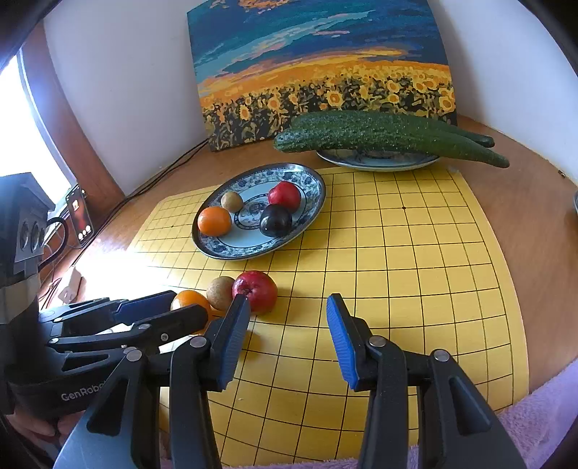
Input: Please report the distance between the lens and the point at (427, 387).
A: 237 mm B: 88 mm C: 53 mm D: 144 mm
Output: C
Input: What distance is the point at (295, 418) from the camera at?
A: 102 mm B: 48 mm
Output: A
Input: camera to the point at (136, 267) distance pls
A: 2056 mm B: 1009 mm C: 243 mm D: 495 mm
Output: C
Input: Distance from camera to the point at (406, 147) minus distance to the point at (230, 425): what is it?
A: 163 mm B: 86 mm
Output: B
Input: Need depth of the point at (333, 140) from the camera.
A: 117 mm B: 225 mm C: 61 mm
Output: B
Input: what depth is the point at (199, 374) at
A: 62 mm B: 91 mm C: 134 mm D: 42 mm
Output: A
